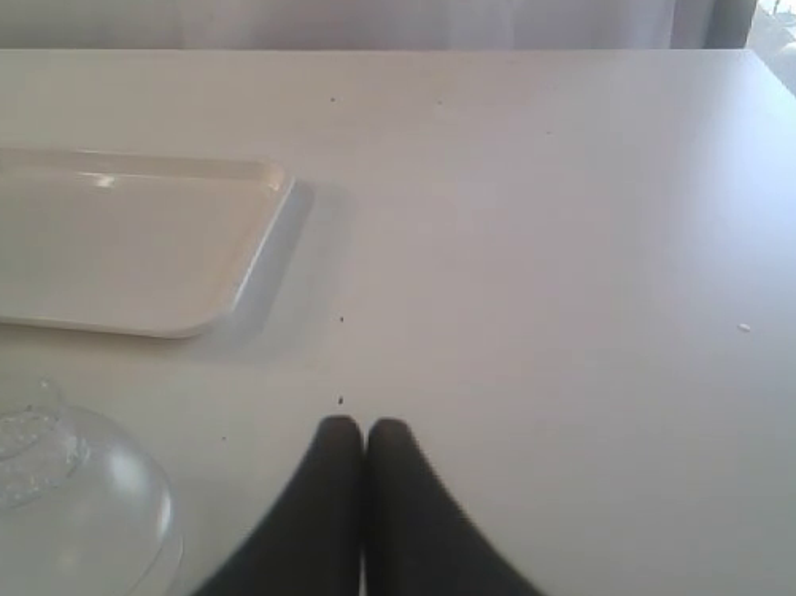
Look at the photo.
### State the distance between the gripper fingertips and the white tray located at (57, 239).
Approx. 38.5 cm.

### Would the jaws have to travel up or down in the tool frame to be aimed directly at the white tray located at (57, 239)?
Down.

